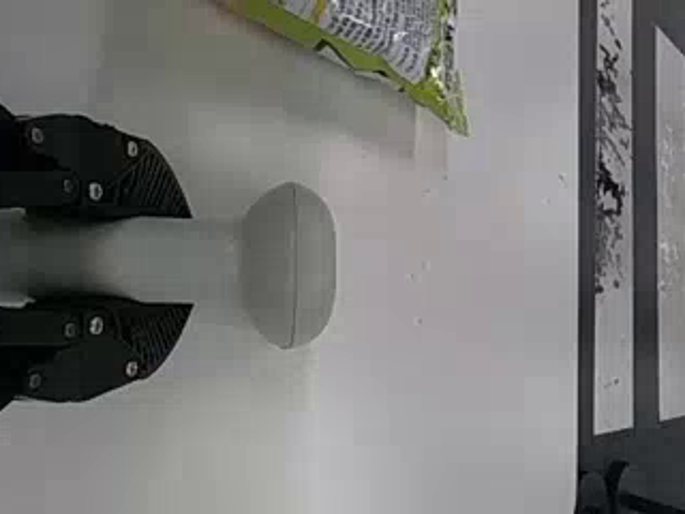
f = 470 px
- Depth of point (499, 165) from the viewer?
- 37.8 centimetres
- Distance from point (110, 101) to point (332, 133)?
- 12.2 centimetres
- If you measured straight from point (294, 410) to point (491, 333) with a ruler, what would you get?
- 18.0 centimetres
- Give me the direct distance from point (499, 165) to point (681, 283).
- 305.0 centimetres
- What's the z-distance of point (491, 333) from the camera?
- 36.0 centimetres
